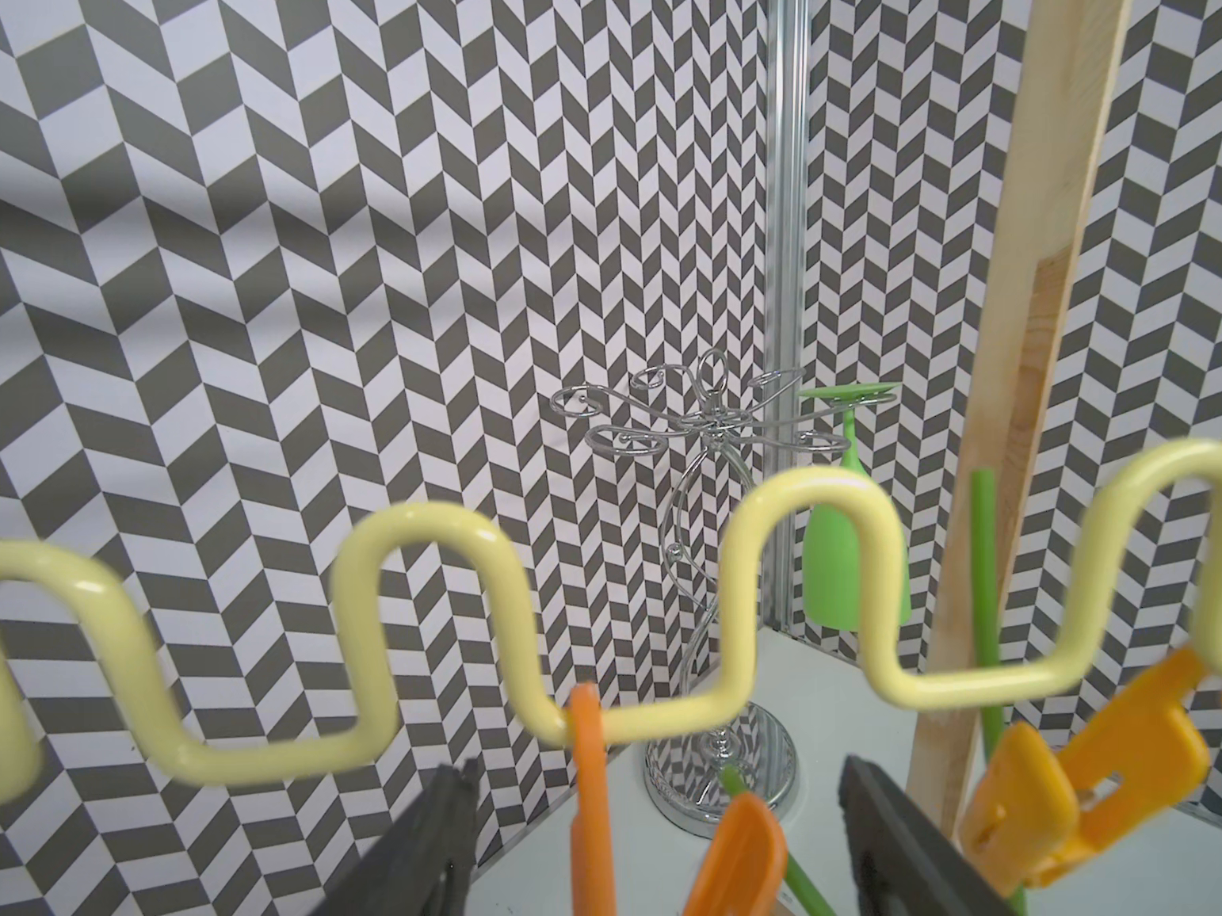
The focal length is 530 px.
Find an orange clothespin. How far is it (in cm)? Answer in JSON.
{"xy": [741, 871], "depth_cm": 8.4}
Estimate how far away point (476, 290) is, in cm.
35.6
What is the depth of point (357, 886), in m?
0.06
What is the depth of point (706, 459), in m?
0.57
